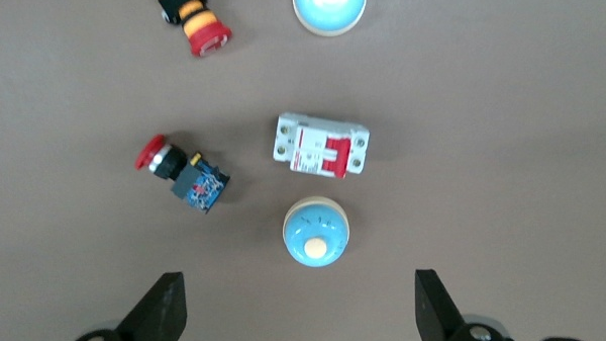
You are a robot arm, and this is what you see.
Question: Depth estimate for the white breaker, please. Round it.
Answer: 30 centimeters

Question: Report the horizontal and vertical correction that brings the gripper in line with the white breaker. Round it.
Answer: 1 centimeter right, 3 centimeters up

